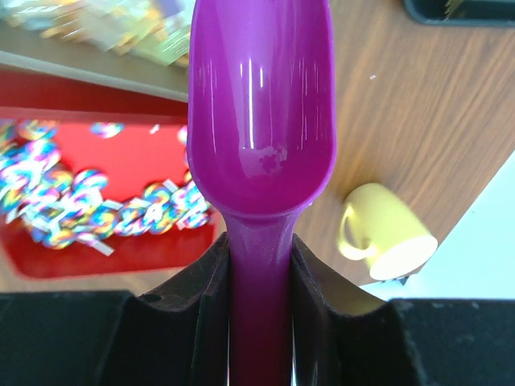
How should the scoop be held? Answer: Grip it firmly by the handle and keep the bowl level when it's loaded.
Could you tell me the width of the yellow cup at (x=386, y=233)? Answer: 4.5 in
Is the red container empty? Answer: No, it holds wrapped items.
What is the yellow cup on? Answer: The yellow cup is lying on a brown wood-grain surface.
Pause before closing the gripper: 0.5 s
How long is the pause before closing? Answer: The pause before closing the gripper is 0.5 s.
